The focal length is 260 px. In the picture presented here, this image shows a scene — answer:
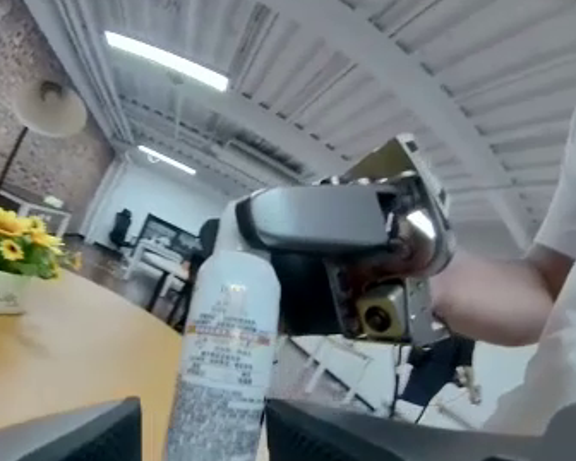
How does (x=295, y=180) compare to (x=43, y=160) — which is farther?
(x=295, y=180)

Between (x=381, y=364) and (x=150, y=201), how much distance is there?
5.39 metres

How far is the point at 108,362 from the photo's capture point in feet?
1.09

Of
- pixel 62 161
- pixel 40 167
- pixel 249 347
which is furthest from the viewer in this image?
pixel 62 161

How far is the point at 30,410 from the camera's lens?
0.469 feet

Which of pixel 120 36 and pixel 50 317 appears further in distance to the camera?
pixel 120 36

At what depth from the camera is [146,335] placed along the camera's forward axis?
0.53m

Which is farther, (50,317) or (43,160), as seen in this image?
(43,160)

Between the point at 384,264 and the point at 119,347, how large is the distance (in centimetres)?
49.8

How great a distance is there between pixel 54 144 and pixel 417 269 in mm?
4512

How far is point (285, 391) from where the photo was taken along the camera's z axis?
2.84m

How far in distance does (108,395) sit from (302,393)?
3386mm

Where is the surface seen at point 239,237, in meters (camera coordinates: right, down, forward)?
(-0.020, 0.003, 0.107)

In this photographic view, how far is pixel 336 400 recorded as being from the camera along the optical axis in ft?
11.25

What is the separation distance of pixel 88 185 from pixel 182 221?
92.96 inches

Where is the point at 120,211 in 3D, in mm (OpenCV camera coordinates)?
(-3482, -508, 4735)

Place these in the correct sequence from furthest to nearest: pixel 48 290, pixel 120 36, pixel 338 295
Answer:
pixel 120 36 → pixel 48 290 → pixel 338 295

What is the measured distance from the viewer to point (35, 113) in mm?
332

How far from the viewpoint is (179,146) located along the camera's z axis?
15.916 feet

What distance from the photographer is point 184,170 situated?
5.15 meters

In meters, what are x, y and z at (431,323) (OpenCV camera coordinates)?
(0.099, 0.058, 0.167)

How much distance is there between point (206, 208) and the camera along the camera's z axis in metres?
5.54

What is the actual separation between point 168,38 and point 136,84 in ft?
4.95
